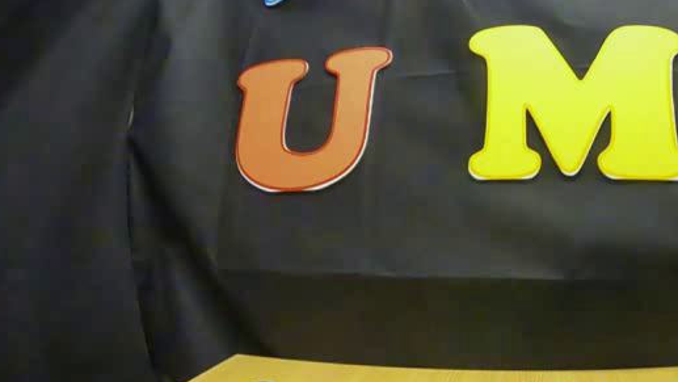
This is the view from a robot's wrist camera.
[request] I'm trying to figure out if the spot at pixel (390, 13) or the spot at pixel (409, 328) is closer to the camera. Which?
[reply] spot at pixel (409, 328)
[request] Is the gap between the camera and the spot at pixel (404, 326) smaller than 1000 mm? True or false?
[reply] True
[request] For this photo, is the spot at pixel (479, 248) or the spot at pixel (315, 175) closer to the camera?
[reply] spot at pixel (479, 248)
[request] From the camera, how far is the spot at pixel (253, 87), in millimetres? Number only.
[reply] 838
